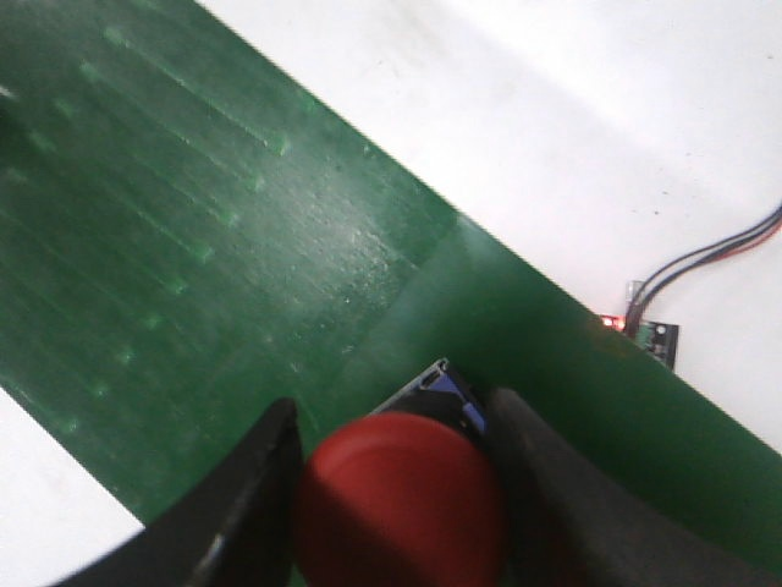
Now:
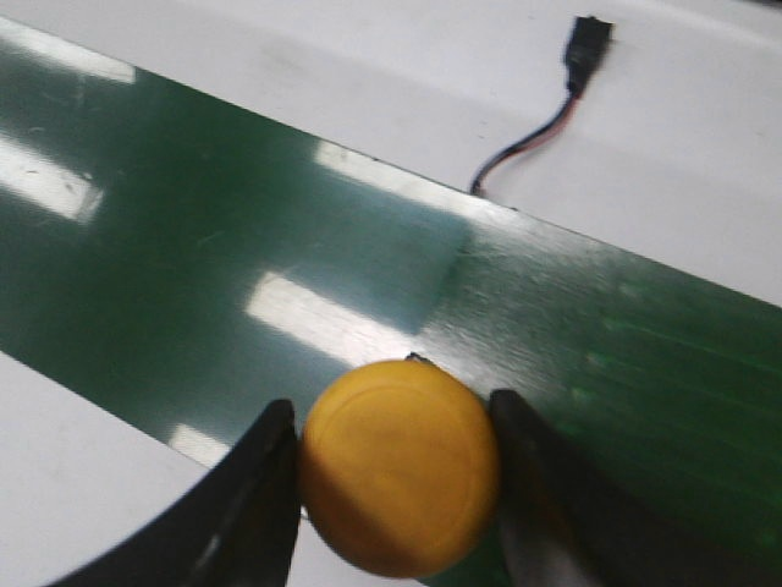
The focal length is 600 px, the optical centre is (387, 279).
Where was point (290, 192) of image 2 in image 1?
[409, 282]
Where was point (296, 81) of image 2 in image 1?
[426, 58]
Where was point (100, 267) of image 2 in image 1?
[132, 306]
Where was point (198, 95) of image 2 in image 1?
[307, 96]
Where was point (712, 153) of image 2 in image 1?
out of view
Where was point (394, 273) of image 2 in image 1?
hidden
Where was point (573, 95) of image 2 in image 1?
out of view
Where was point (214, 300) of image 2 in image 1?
hidden
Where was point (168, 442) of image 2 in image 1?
hidden
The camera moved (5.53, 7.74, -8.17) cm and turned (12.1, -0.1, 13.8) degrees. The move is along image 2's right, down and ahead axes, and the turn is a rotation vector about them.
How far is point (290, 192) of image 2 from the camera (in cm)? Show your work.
Match in image 1: (409, 282)
Lens distortion: small
With the camera's turn undone = (409, 282) rotated by (-12.1, 0.1, -13.8) degrees = (426, 404)
Parallax in y = 404 - 192 = 212 px
Pixels from centre = 404 - 279 = 125 px
Depth = (focal length × move down - pixels from centre × move ahead) / parallax = (600 × 7.74 - 125 × (-8.17)) / 212 = (4644 - (-1021.25)) / 212 = 5665.25 / 212 = 26.7 cm
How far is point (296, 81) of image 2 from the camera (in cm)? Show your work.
Match in image 1: (426, 58)
Lens distortion: small
With the camera's turn undone = (426, 58) rotated by (-12.1, 0.1, -13.8) degrees = (389, 189)
Parallax in y = 189 - 81 = 108 px
Pixels from centre = 189 - 279 = -90 px
Depth = (focal length × move down - pixels from centre × move ahead) / parallax = (600 × 7.74 - (-90) × (-8.17)) / 108 = (4644 - 735.3) / 108 = 3908.7 / 108 = 36.2 cm
